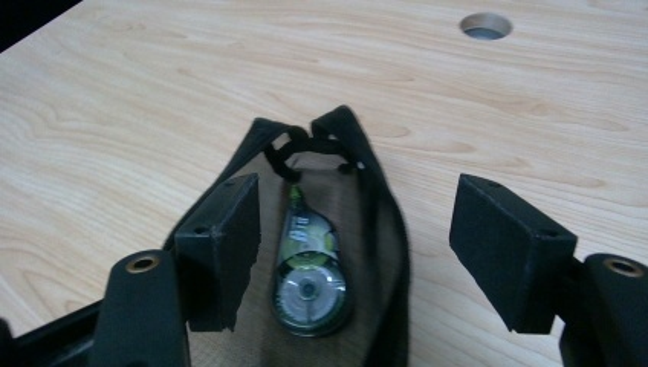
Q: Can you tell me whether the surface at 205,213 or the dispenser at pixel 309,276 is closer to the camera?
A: surface at 205,213
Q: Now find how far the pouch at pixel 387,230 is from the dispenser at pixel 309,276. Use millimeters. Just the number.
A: 62
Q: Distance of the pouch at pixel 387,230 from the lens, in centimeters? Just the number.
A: 22.0
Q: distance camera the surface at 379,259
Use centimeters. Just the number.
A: 21.1
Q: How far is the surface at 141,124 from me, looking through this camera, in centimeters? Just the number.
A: 31.5
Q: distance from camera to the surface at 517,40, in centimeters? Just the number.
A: 31.6
